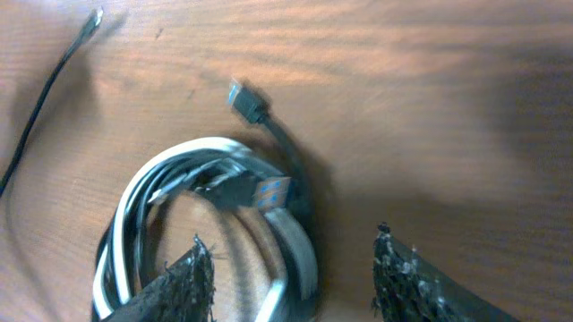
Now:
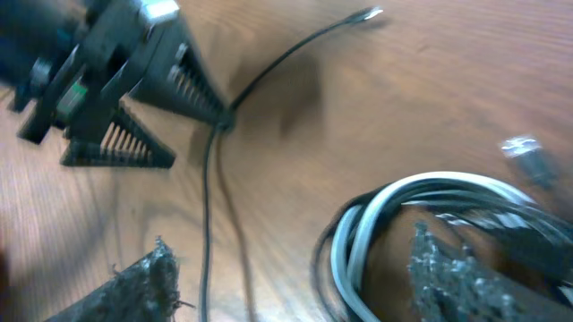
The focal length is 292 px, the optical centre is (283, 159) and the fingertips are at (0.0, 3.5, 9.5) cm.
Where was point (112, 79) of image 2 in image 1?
out of view
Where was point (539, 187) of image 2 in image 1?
[256, 123]
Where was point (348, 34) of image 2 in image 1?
[96, 45]
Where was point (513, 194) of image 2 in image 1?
[226, 144]
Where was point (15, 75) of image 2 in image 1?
out of view
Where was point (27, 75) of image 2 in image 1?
out of view
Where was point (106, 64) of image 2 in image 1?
out of view
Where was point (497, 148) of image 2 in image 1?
[226, 102]
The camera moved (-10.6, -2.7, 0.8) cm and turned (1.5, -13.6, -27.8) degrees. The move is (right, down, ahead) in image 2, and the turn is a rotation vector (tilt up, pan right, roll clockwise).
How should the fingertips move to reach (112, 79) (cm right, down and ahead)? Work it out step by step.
In image 1: out of view, so can't triangulate
Depth ≈ 14.3 cm
Right of the camera ≈ -8.5 cm
Down from the camera ≈ -4.0 cm
Offset = (right, down, depth) - fingertips = (-8.5, -4.0, 14.3) - (0.0, 3.5, 9.5) = (-8.5, -7.5, 4.8) cm
Would the fingertips close on that exact spot? no
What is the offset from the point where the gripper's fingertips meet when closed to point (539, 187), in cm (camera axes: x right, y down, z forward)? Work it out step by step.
In image 1: (256, 123)
Lens distortion: small
With the camera's turn undone = (256, 123) rotated by (-1.5, 13.6, 27.8) degrees = (341, 138)
Shift in x = 341 - 539 = -198 px
Pixels from centre = 341 - 283 = 58 px
Depth = (focal length · move right - pixels from centre · move ahead) / shift = (292 · (-10.6) - 58 · 0.8) / (-198) = (-3095.2 - 46.4) / (-198) = -3141.6 / (-198) = 15.9 cm
Right of the camera ≈ 14.1 cm
Down from the camera ≈ 1.5 cm
Offset = (right, down, depth) - fingertips = (14.1, 1.5, 15.9) - (0.0, 3.5, 9.5) = (14.1, -2.0, 6.4) cm
Would the fingertips close on that exact spot? no
